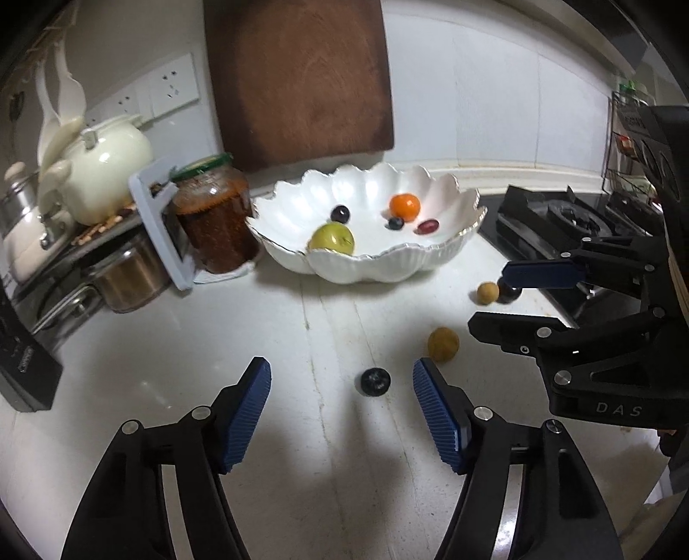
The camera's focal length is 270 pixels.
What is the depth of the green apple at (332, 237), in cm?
29.0
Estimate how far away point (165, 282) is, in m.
0.322
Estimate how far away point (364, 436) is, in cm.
16.2
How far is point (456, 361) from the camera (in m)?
0.196
